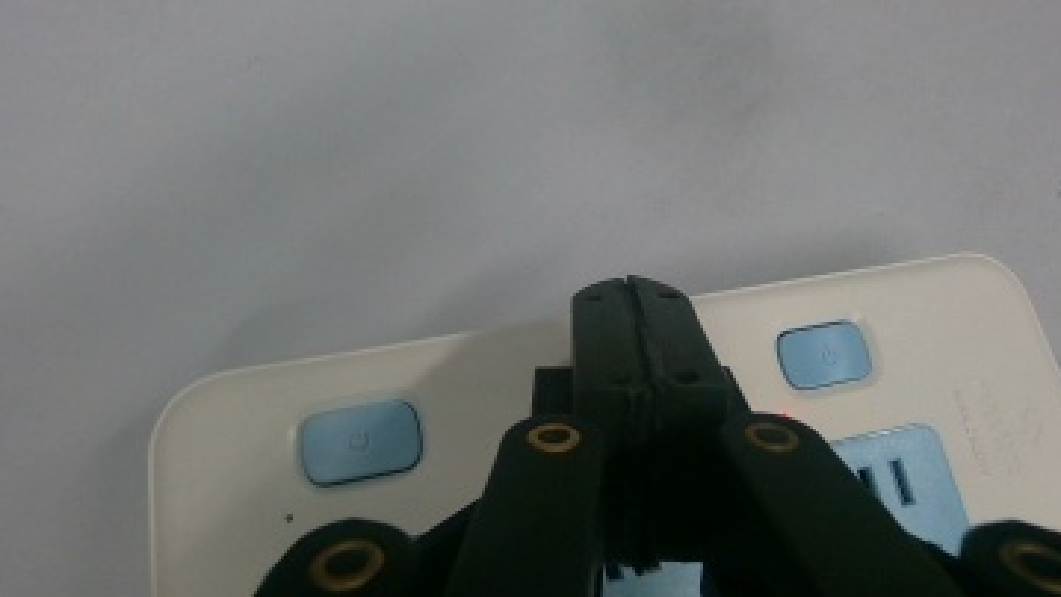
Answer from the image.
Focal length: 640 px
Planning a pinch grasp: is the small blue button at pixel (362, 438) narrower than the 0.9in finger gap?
yep
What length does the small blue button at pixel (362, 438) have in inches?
Approximately 0.7in.
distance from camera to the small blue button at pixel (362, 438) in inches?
It's about 4.0in away.
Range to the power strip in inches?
Depth: 4.8in.
